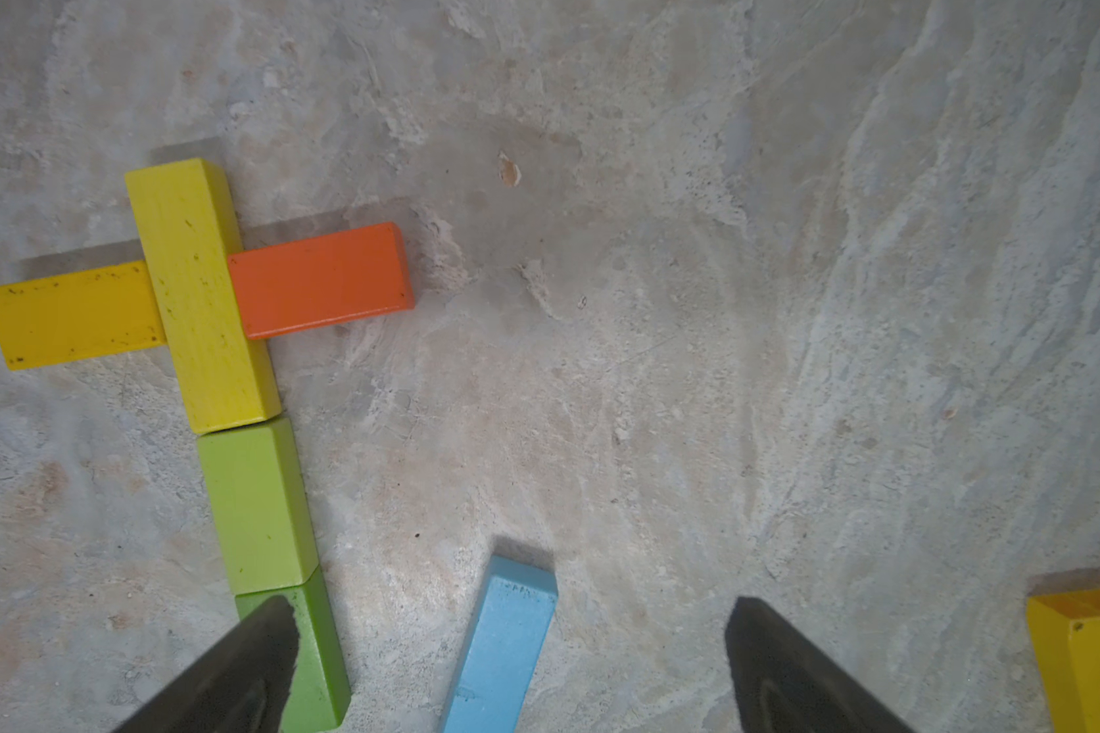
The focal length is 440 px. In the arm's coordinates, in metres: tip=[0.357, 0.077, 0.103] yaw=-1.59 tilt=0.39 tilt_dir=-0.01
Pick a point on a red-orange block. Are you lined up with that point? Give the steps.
Red-orange block: at (319, 280)
Spot straight below the gripper: (515, 475)
Error right in the picture ≈ -0.071 m
Error up in the picture ≈ 0.074 m
Picture right, in the arm's axes = (cos(yaw), sin(yaw)) = (cos(-1.59), sin(-1.59)) = (-0.019, -1.000)
Picture up, in the arm's axes = (-sin(yaw), cos(yaw)) = (1.000, -0.019)
Move = error right × picture right + error up × picture up = -0.071 × (-0.019, -1.000) + 0.074 × (1.000, -0.019) = (0.075, 0.070) m
New position = tip + move = (0.357, 0.077) + (0.075, 0.070) = (0.432, 0.147) m
Length of the move = √(0.075² + 0.070²) = 0.103 m
Lined up (within 0.02 m)? 0.103 ≥ 0.02, so no
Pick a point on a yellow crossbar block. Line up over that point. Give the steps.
Yellow crossbar block: at (73, 315)
Spot straight below the gripper: (515, 475)
Error right in the picture ≈ -0.163 m
Error up in the picture ≈ 0.062 m
Picture right, in the arm's axes = (cos(yaw), sin(yaw)) = (cos(-1.59), sin(-1.59)) = (-0.019, -1.000)
Picture up, in the arm's axes = (-sin(yaw), cos(yaw)) = (1.000, -0.019)
Move = error right × picture right + error up × picture up = -0.163 × (-0.019, -1.000) + 0.062 × (1.000, -0.019) = (0.065, 0.162) m
New position = tip + move = (0.357, 0.077) + (0.065, 0.162) = (0.422, 0.239) m
Length of the move = √(0.065² + 0.162²) = 0.175 m
Lined up already (within 0.02 m)? 0.175 ≥ 0.02, so no
